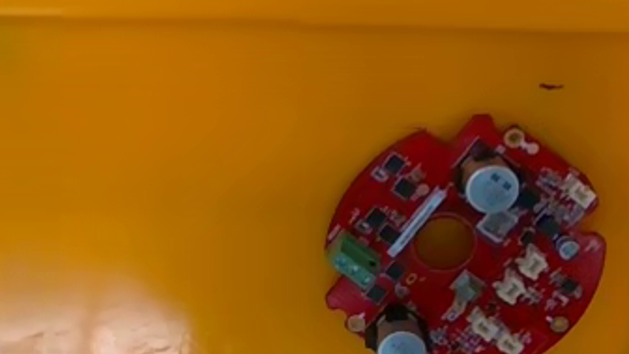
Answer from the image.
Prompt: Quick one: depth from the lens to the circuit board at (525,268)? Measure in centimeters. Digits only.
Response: 24.1

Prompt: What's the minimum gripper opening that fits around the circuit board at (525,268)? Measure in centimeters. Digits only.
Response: 8.8

